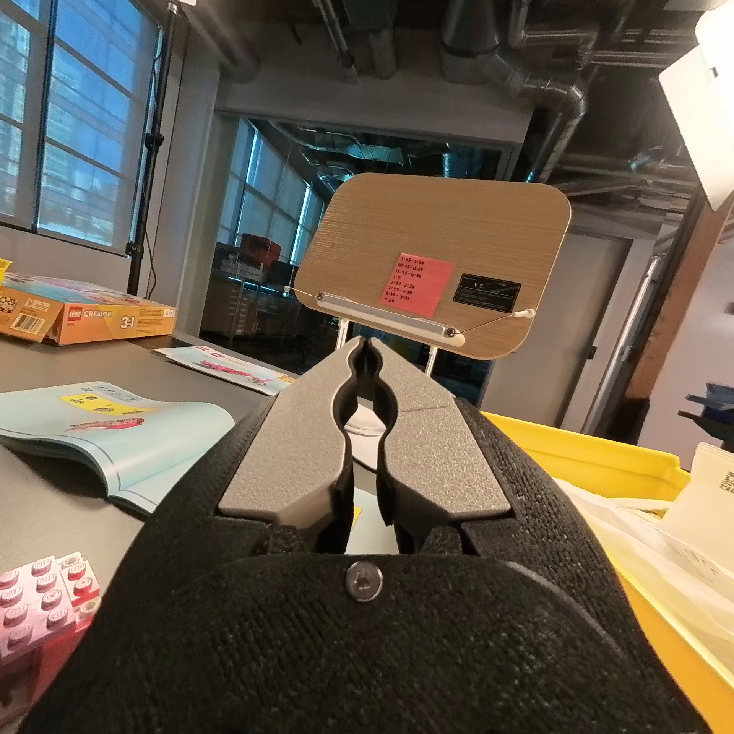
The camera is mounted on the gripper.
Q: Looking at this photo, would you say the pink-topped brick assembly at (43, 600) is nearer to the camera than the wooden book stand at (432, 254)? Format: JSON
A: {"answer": true}
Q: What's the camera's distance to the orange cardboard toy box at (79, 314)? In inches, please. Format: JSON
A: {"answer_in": 17.2}
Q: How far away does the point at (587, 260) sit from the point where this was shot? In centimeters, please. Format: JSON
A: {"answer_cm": 349.5}
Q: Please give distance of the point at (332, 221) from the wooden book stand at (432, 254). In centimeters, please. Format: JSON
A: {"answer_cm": 18.0}
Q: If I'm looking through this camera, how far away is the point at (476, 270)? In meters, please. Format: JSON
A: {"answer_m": 0.383}
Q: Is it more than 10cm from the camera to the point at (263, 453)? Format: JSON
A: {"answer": false}
